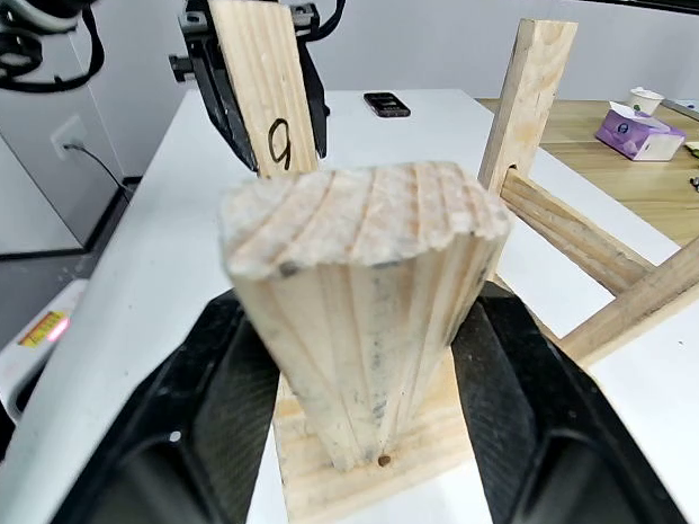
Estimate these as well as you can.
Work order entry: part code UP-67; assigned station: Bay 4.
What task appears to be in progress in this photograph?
Handling and assembling wooden parts
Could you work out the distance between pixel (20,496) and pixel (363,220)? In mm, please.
Approximately 296 millimetres.
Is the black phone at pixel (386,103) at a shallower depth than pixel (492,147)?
No.
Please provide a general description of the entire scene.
Black gripper fingers hold a pale wooden piece in the foreground above a white table, while another wooden piece is held by a second black device behind it. Joined wooden parts stand to the right, and a phone, a purple and white box and a white cup are visible farther back.
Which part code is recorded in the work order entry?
The recorded part code is UP-67.
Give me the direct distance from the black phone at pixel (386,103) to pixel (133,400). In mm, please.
Approximately 829 millimetres.
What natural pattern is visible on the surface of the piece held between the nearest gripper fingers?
Striped wood grain
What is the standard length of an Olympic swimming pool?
An Olympic swimming pool is 50 metres long.
